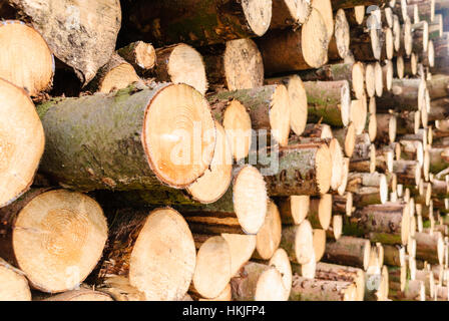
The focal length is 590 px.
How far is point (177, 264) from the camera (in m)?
2.08
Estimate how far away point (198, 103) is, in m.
1.78
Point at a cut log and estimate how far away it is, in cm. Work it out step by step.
Position in the image: (132, 138)
Opposite edges: (46, 144), (214, 132)
Size in pixels = √((214 - 46)² + (144 - 132)²) = 168 px
Physical size ≈ 48.0 cm
Depth = focal length × physical size / size in pixels = 590 × 48.0 / 168 = 168.6 cm
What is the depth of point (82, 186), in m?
1.76
